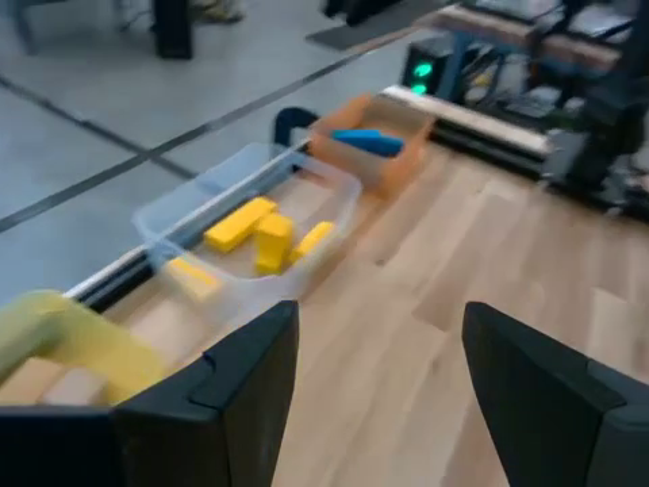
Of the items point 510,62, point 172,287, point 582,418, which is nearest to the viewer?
point 582,418

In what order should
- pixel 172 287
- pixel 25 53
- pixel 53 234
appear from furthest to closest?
1. pixel 25 53
2. pixel 53 234
3. pixel 172 287

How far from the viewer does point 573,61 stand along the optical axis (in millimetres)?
1455

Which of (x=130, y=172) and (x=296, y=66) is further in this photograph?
(x=296, y=66)

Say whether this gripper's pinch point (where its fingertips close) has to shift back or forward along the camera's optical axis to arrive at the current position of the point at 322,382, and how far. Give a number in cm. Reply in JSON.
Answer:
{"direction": "forward", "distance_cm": 26.4}

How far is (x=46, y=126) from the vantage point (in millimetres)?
2362

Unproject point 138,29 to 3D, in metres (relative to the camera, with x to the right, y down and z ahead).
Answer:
(-1.535, -1.775, 3.708)

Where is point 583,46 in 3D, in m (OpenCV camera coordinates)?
(0.895, -0.680, 1.458)

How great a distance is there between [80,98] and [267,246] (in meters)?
2.768

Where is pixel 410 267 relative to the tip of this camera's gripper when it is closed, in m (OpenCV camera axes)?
(0.082, 0.007, 0.386)

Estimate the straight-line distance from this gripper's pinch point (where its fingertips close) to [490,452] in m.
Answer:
0.295

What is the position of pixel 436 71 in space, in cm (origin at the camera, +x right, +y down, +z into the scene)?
(62.3, -95.9, 240.8)

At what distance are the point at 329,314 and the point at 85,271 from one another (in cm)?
144.9

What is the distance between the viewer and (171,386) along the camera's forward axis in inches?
2.59

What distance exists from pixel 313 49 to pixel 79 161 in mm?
2305

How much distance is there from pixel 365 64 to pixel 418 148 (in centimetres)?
315.0

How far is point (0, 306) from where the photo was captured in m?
1.455

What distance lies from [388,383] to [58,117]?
8.799 feet

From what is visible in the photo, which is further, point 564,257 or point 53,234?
point 53,234

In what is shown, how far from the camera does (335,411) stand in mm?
353

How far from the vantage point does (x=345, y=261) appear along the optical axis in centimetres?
49.1

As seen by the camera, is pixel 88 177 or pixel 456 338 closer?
pixel 456 338

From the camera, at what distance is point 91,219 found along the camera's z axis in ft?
5.983

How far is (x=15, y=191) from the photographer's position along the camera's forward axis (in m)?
1.926

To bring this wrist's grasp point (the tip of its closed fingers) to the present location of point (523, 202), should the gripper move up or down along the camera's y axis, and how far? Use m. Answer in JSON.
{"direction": "up", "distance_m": 0.081}

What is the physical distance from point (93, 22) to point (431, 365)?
13.997 ft

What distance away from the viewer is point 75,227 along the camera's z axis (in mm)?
1779
